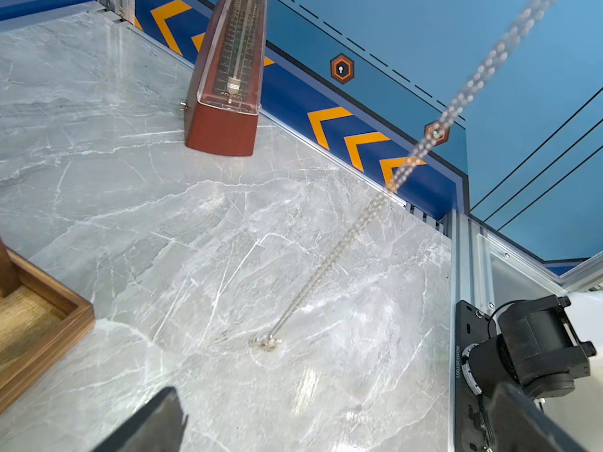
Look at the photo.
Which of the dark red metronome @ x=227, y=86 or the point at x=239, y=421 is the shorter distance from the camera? The point at x=239, y=421, by the look of it.
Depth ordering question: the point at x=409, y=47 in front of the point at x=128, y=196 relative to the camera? No
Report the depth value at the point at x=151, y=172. Close to 41.5 cm.
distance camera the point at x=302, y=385 Maybe 33.2 cm.
